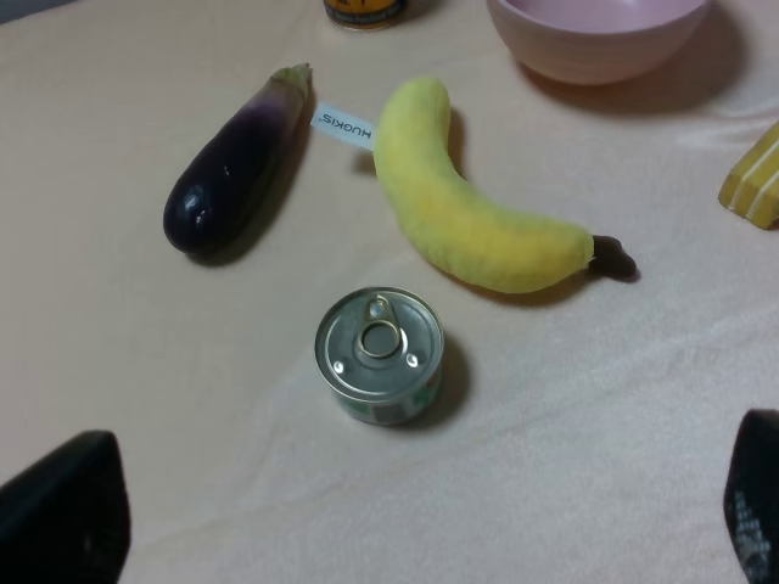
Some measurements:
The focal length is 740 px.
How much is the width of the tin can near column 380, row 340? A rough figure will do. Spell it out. sixty-one millimetres
